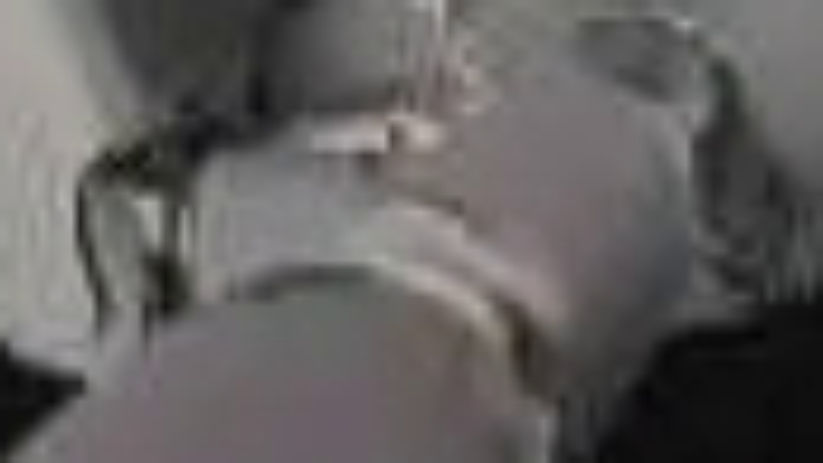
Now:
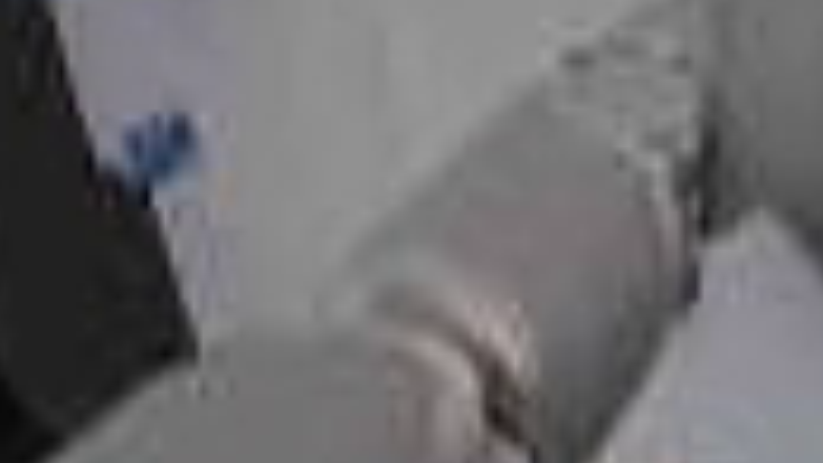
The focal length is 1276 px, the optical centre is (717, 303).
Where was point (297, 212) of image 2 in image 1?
out of view
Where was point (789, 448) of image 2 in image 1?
out of view
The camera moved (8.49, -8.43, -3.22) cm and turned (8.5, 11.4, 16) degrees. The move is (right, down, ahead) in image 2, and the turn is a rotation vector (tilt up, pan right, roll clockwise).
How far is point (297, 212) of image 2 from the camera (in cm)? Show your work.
Same point in image 1: out of view, so can't triangulate
Depth ≈ 26.3 cm
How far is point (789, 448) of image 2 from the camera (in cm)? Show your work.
Same point in image 1: out of view, so can't triangulate
Depth ≈ 20.5 cm
